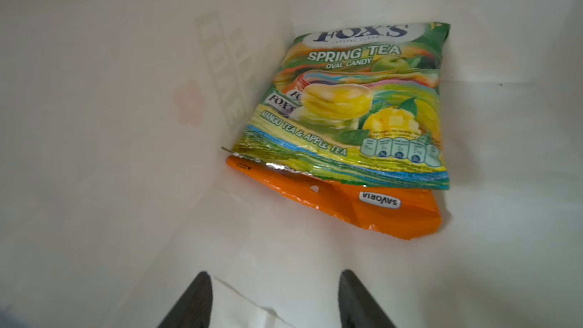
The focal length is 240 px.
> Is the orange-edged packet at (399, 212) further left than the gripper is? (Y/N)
N
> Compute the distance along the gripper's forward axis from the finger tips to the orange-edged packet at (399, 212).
5.2 cm
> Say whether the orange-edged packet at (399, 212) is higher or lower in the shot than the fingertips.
higher
